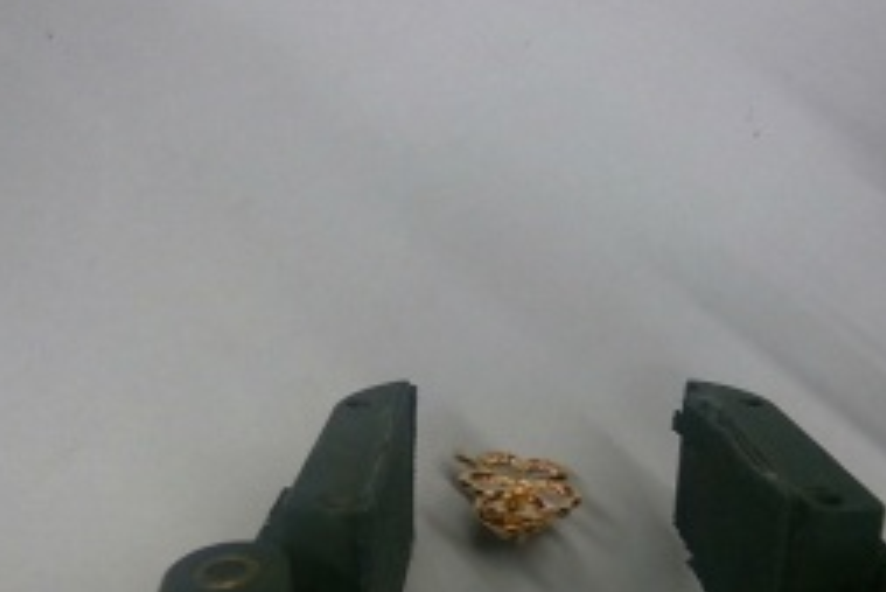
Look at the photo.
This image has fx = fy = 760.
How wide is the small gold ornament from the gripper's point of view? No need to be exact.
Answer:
16 millimetres
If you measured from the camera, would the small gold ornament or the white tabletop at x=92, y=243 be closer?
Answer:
The small gold ornament
